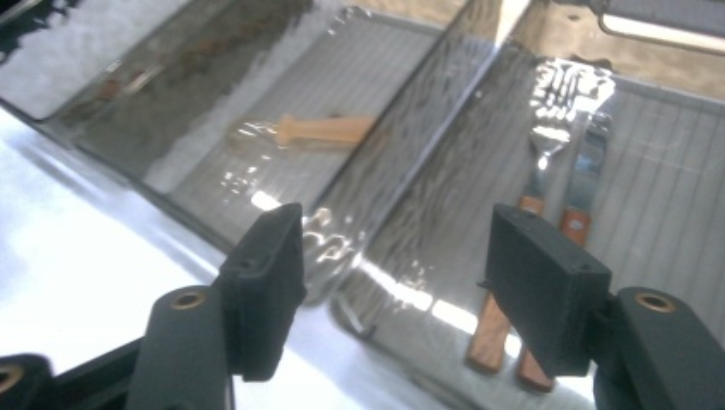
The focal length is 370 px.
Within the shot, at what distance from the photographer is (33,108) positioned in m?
0.32

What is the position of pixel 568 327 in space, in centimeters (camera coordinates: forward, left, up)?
(7.1, -3.9, -2.3)

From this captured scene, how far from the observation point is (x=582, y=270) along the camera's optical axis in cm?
6.8

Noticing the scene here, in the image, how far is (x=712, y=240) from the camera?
0.20 m

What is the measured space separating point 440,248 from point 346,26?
237 millimetres

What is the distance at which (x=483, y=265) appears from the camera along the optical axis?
213mm

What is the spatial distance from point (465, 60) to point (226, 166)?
189 mm

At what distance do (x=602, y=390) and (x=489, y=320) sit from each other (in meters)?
0.13

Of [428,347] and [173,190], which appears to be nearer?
[428,347]

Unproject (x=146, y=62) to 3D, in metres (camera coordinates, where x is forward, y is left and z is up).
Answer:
(0.249, 0.146, 0.096)

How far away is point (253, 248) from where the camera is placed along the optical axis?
7.7 cm

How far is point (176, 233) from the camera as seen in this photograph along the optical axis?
258 millimetres

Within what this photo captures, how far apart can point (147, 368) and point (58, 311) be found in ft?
0.84

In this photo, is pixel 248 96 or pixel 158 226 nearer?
pixel 158 226

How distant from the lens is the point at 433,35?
32.3cm

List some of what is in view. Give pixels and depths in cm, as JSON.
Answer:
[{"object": "rippled bin walls", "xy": [428, 154], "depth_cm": 16.3}]

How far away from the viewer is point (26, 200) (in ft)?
0.97

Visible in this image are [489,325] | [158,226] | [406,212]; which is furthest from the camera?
[158,226]
